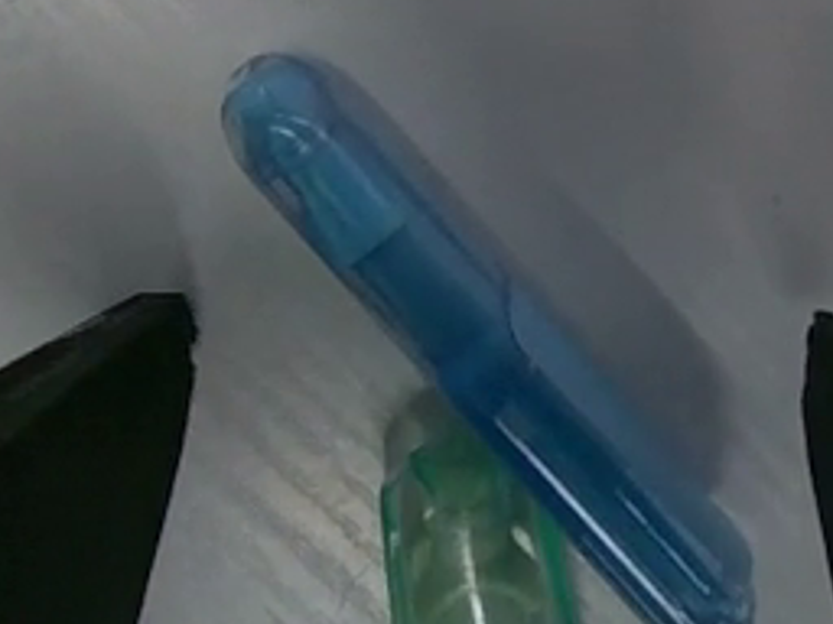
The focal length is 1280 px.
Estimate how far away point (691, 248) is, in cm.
15.8
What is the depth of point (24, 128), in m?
0.15
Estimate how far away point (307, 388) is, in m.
0.16
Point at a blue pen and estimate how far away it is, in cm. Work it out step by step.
Position in the image: (314, 141)
Endpoints: (445, 394), (545, 306)
Size in pixels = √((545 − 445)² + (394 − 306)²) = 133 px
Physical size ≈ 1.5 cm
Distance = focal length × physical size / size in pixels = 1280 × 1.5 / 133 = 14.4 cm
